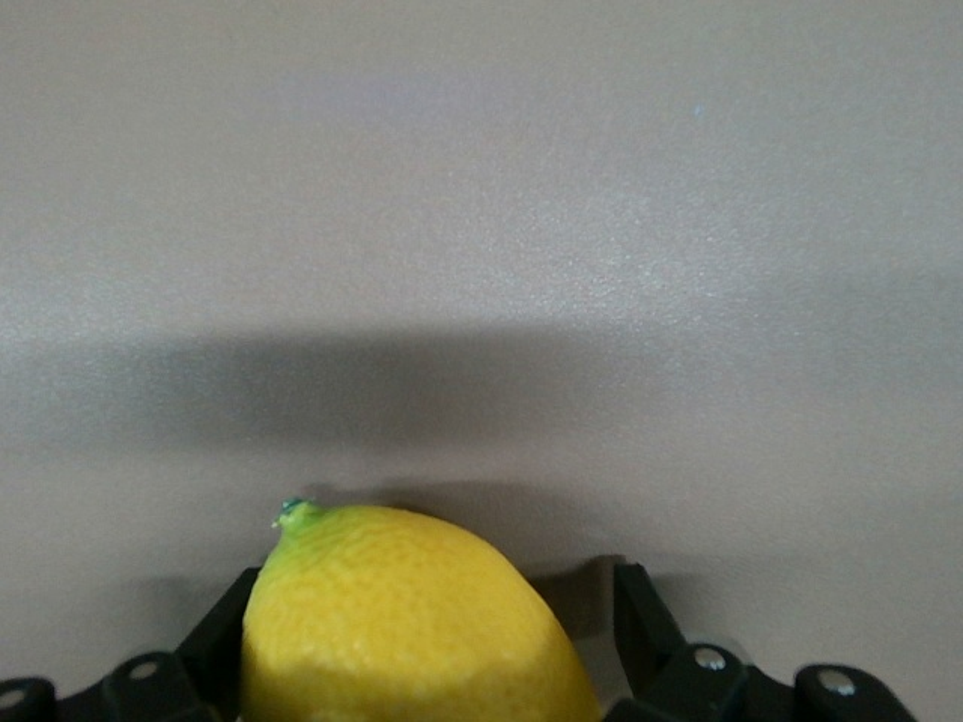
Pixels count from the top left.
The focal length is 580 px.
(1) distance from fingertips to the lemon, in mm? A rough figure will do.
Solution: 59
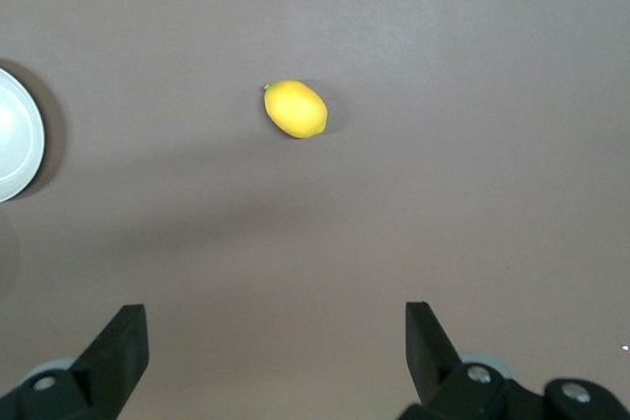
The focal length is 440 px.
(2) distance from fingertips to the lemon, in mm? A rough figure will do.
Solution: 392
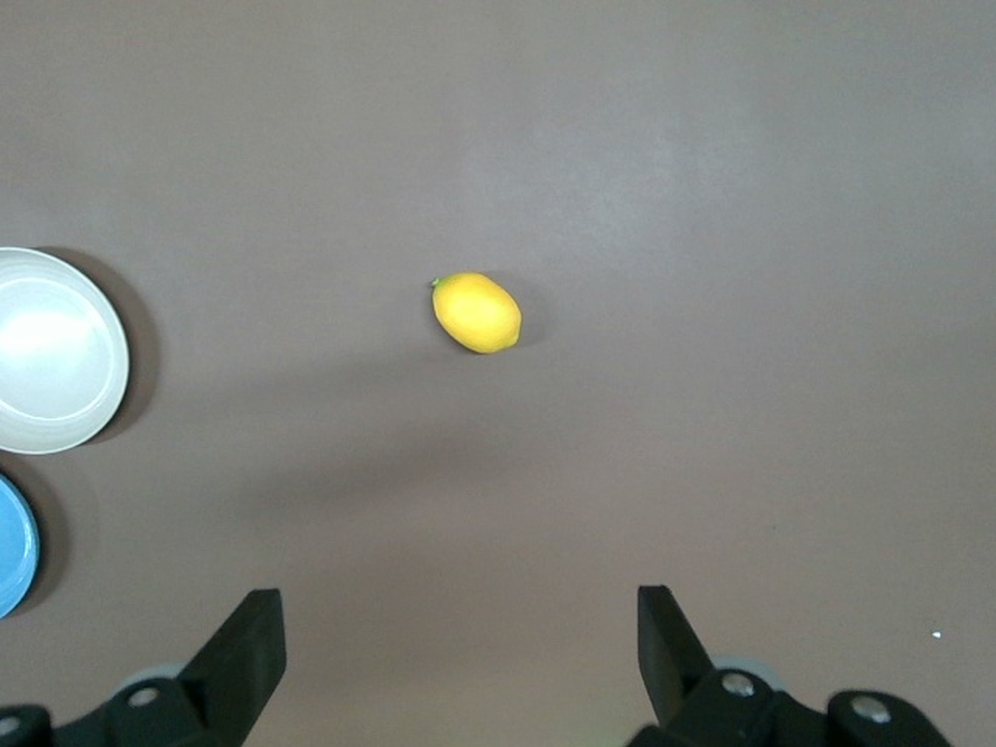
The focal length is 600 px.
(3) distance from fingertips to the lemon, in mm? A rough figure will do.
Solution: 384
